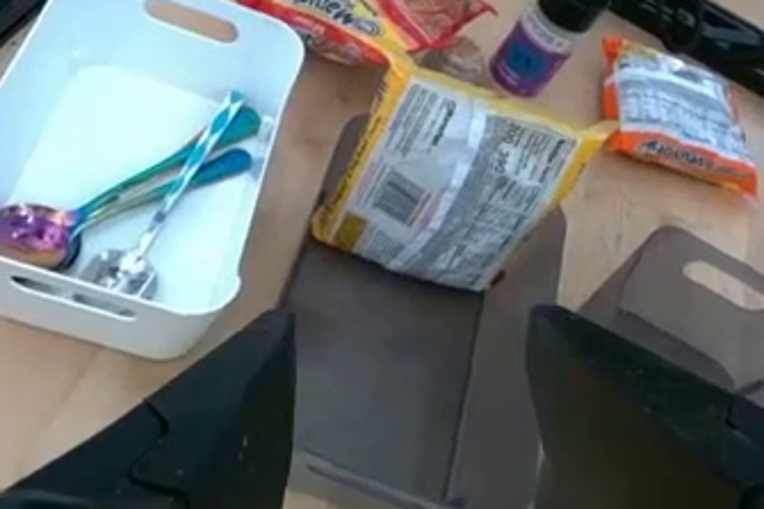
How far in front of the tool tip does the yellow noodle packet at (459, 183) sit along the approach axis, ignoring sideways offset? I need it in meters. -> 0.276 m.
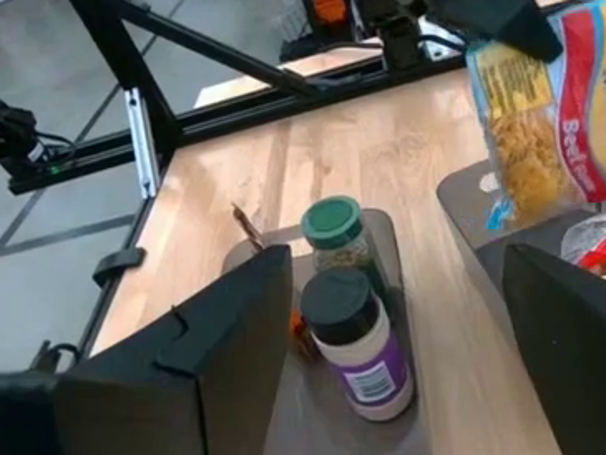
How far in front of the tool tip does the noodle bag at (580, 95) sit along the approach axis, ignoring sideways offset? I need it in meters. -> 0.198 m.
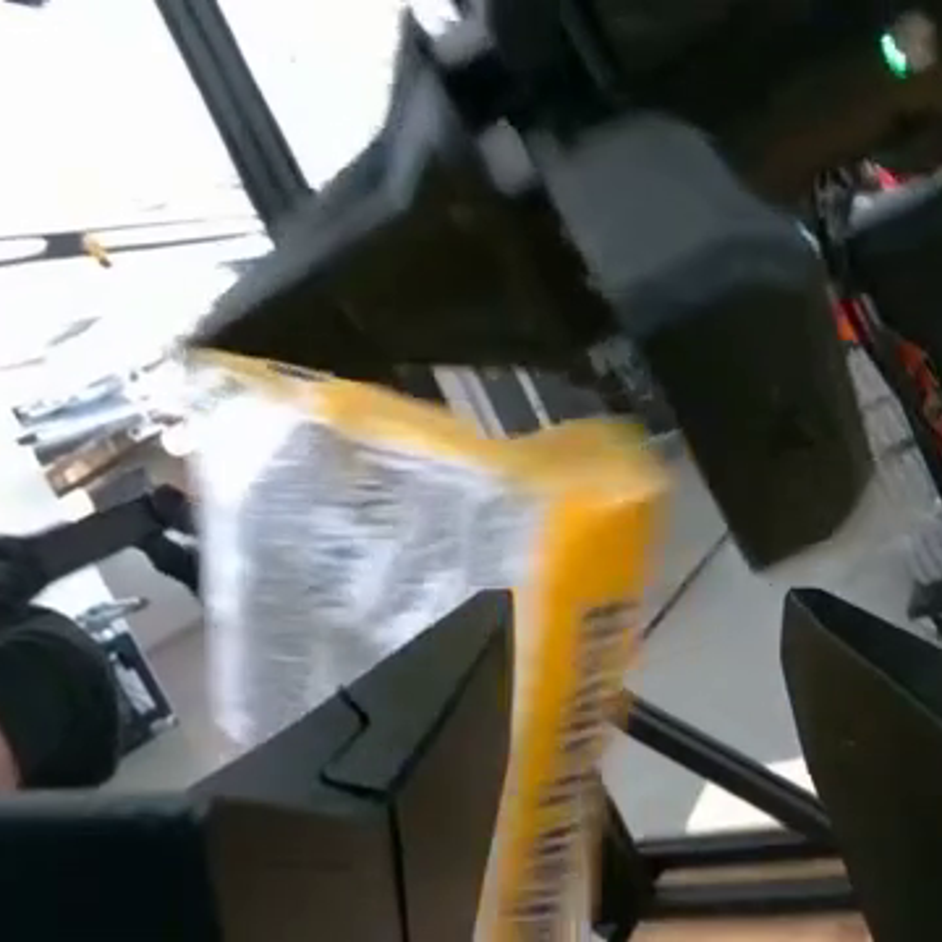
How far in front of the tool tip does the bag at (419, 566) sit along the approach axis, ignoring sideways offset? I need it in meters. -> 0.022 m.
